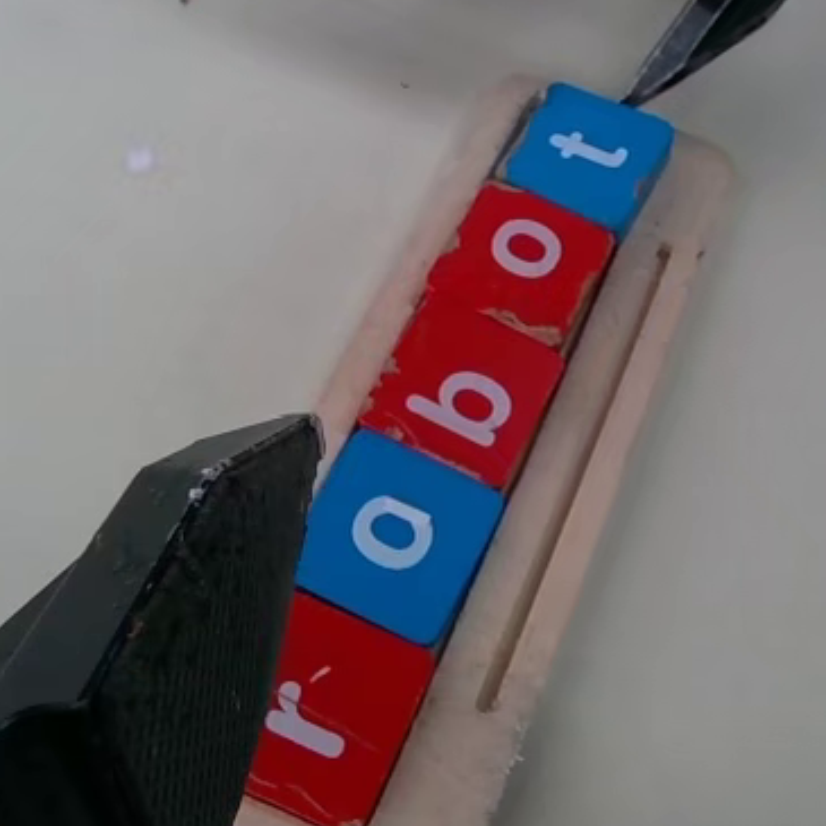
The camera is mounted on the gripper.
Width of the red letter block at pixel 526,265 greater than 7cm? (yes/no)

no

